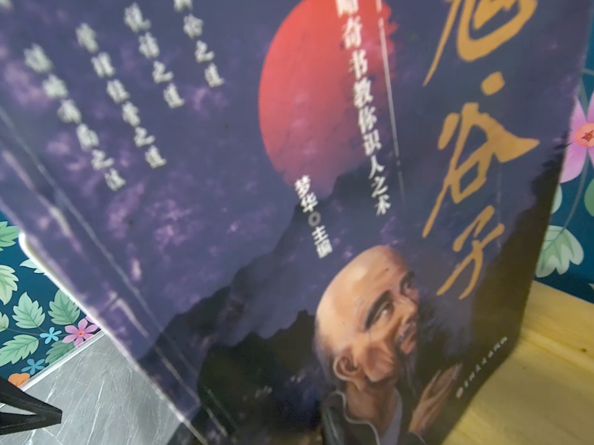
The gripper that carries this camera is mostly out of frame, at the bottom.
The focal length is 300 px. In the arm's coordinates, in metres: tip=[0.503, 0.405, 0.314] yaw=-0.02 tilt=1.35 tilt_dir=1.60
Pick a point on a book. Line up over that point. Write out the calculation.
Book: pixel (274, 173)
Spot straight below the gripper: (255, 422)
Offset right in the picture ≈ 0.020 m
Offset up in the picture ≈ 0.020 m
Picture right, in the arm's axes = (cos(yaw), sin(yaw)) = (cos(-0.02), sin(-0.02)) = (1.000, -0.020)
Picture up, in the arm's axes = (-sin(yaw), cos(yaw)) = (0.020, 1.000)
Move = offset right × picture right + offset up × picture up = 0.020 × (1.000, -0.020) + 0.020 × (0.020, 1.000) = (0.020, 0.020) m
Goal = tip + move = (0.503, 0.405) + (0.020, 0.020) = (0.523, 0.425) m
Length of the move = √(0.020² + 0.020²) = 0.028 m
Already lined up (within 0.02 m)? 0.028 ≥ 0.02, so no
